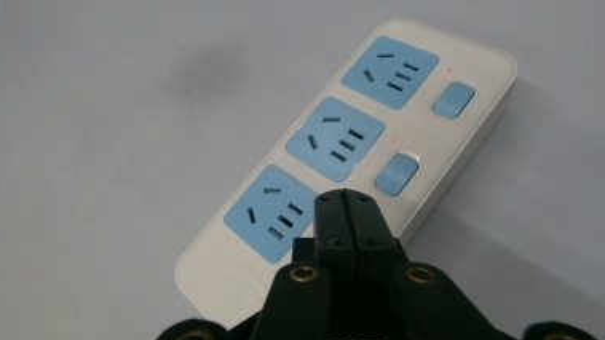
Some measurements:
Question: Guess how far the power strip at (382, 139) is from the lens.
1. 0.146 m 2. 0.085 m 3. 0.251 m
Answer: 1

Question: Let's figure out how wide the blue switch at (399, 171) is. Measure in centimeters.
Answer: 1.1 cm

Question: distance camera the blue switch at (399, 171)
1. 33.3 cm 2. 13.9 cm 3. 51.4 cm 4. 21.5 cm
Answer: 2

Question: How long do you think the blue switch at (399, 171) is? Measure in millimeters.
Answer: 18 mm

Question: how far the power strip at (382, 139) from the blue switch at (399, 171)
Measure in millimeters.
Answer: 17 mm

